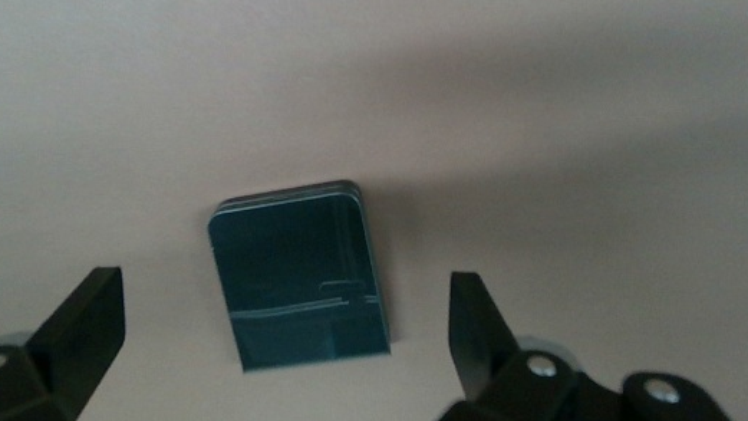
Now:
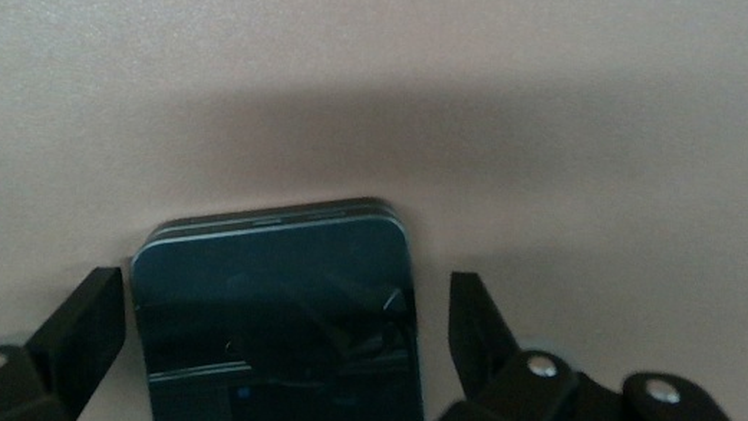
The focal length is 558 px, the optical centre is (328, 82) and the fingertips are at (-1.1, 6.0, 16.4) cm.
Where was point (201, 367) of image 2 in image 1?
[269, 309]
